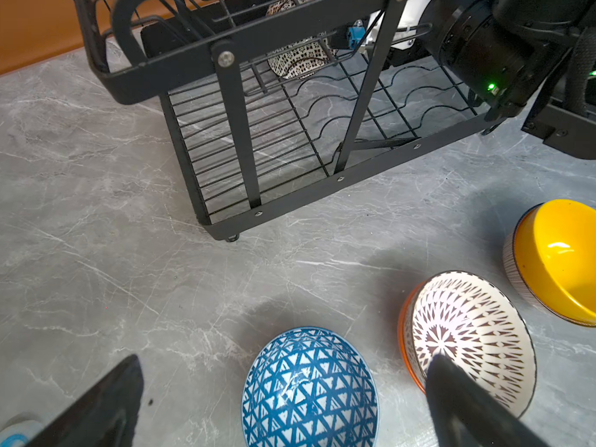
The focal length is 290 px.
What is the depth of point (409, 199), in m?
0.37
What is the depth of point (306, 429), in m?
0.28
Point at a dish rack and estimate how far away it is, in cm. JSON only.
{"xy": [286, 202], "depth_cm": 31.2}
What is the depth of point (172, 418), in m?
0.29
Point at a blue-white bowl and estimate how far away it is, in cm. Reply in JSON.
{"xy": [309, 401], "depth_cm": 28.7}
